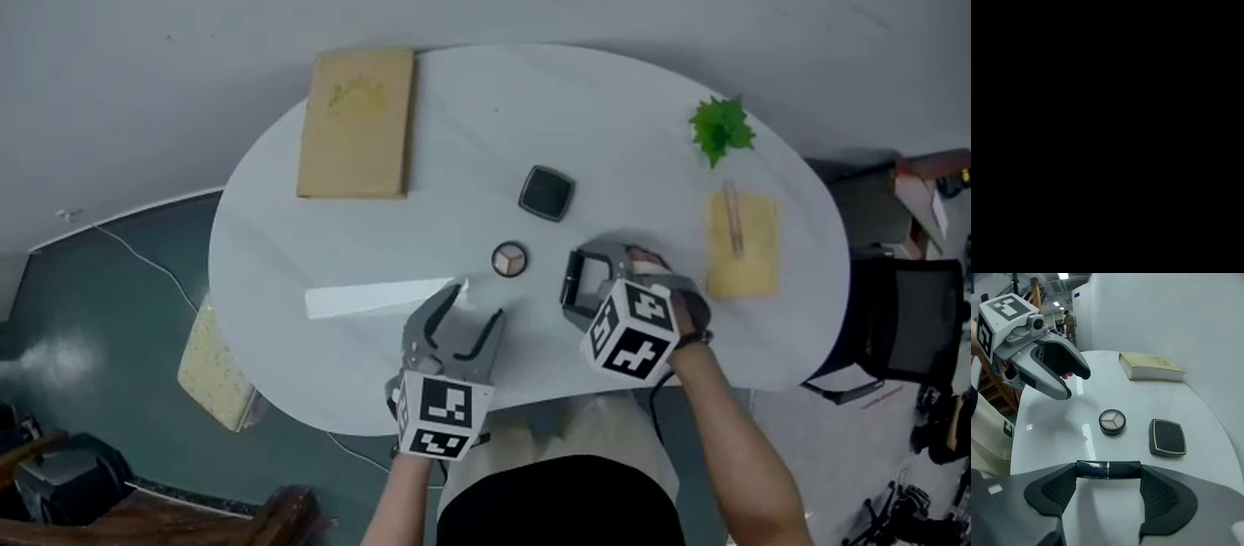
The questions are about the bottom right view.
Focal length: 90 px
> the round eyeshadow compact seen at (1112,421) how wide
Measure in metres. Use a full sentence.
The estimated width of the round eyeshadow compact seen at (1112,421) is 0.046 metres.
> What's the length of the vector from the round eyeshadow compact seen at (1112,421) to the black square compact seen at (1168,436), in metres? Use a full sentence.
A string stretched from the round eyeshadow compact seen at (1112,421) to the black square compact seen at (1168,436) would measure 0.103 metres.
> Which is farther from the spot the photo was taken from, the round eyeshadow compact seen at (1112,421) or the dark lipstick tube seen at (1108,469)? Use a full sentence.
Seen from the camera, of the round eyeshadow compact seen at (1112,421) and the dark lipstick tube seen at (1108,469) the further one is the round eyeshadow compact.
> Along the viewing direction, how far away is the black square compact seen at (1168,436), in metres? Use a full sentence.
In this image, the depth of the black square compact seen at (1168,436) is roughly 0.152 metres.
